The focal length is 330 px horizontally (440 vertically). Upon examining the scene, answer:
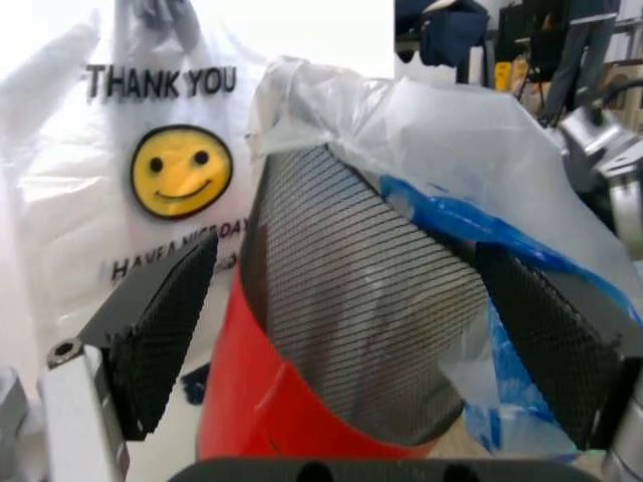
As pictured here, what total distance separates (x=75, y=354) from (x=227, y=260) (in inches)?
15.71

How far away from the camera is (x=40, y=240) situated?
31.2 centimetres

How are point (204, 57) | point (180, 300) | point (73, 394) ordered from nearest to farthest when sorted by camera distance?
1. point (73, 394)
2. point (180, 300)
3. point (204, 57)

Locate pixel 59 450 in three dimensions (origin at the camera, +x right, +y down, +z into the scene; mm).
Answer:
(-46, 27, 57)

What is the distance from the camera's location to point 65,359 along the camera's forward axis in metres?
0.070

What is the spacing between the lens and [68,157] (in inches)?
12.43

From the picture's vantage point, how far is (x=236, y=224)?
457 millimetres

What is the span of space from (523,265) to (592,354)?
2.8 centimetres

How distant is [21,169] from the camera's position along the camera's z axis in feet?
0.971

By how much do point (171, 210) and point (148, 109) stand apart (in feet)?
0.293

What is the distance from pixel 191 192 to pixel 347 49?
14.06 inches

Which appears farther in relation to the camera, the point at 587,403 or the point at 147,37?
the point at 147,37

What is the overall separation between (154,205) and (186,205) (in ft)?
0.130

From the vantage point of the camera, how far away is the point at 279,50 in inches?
19.24

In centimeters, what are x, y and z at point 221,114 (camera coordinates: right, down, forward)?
(-12.8, -12.4, 42.0)

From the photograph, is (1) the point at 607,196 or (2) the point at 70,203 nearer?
(1) the point at 607,196

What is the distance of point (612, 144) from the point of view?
0.725 ft

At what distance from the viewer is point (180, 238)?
408mm

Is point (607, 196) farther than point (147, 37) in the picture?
No

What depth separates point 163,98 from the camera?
376 millimetres

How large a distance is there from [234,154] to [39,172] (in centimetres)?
20.5

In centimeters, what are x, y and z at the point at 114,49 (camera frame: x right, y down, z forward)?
(-21.3, -15.0, 33.2)

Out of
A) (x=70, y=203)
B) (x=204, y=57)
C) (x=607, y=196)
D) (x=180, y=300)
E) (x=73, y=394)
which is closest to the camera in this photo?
(x=73, y=394)
